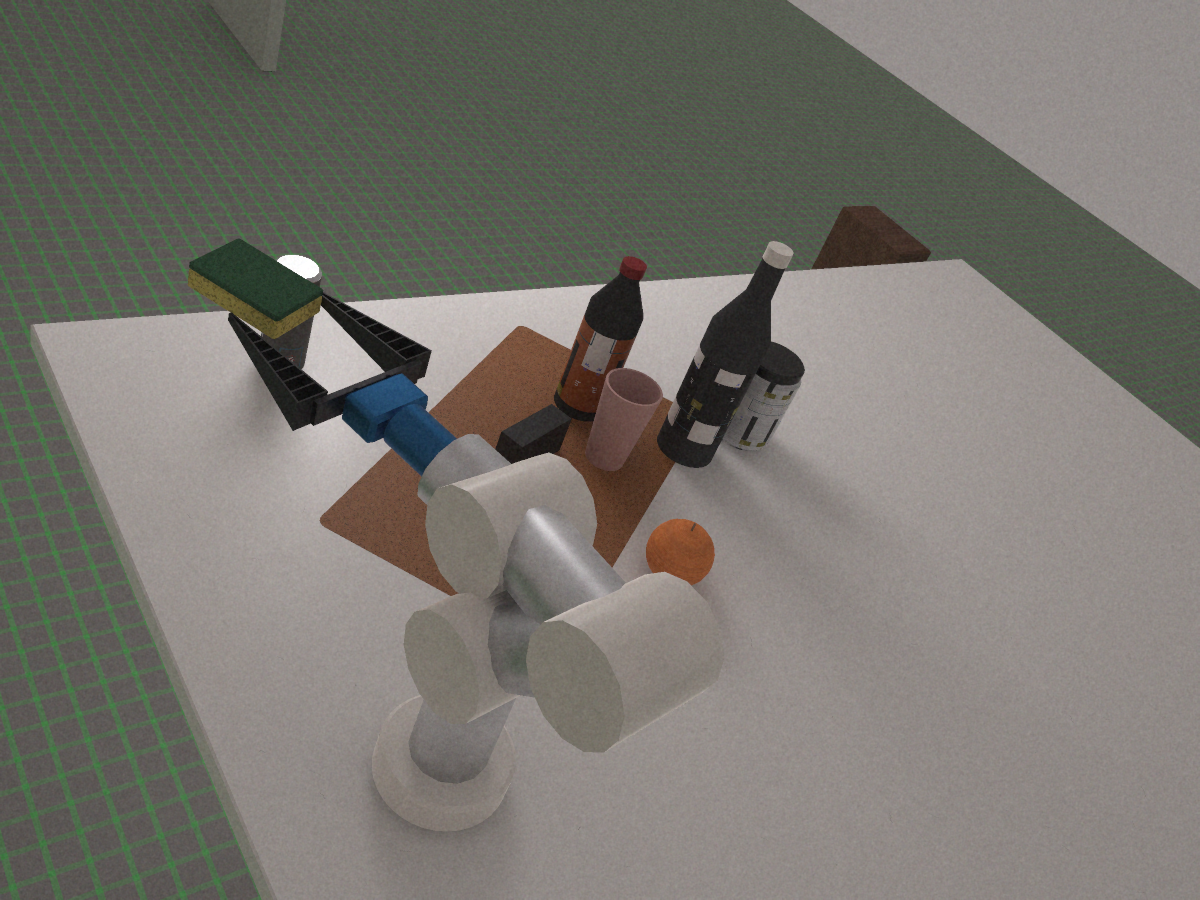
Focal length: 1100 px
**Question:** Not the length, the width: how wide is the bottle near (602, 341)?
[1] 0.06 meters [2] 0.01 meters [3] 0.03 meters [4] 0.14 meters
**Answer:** 1

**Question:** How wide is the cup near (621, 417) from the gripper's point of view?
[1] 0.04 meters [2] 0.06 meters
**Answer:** 2

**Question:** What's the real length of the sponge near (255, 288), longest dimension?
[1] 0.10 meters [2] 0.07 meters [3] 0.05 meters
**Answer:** 1

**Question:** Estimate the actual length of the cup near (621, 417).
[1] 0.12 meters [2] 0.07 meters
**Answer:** 1

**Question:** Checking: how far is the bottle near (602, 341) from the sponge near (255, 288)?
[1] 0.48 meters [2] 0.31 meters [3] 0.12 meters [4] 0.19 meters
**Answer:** 1

